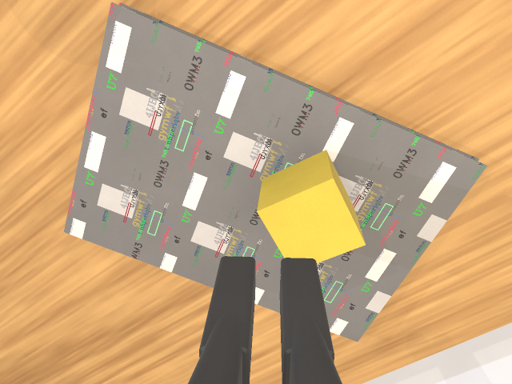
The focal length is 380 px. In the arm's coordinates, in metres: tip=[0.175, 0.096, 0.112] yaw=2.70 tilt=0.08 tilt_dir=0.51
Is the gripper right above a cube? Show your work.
Cube: at (310, 210)
Spot straight below the gripper: (279, 144)
Offset right in the picture ~ 0.016 m
Offset up in the picture ~ -0.020 m
Picture right, in the arm's axes = (cos(yaw), sin(yaw)) = (cos(2.70), sin(2.70)) = (-0.904, 0.427)
Picture up, in the arm's axes = (-sin(yaw), cos(yaw)) = (-0.427, -0.904)
Move = offset right * picture right + offset up * picture up = 0.016 * (-0.904, 0.427) + (-0.020) * (-0.427, -0.904) = (-0.006, 0.025) m
New position = tip + move = (0.175, 0.096) + (-0.006, 0.025) = (0.169, 0.121) m
Length of the move = sqrt((-0.006)**2 + 0.025**2) = 0.026 m
Lined up (within 0.02 m)? 0.026 >= 0.02, so no
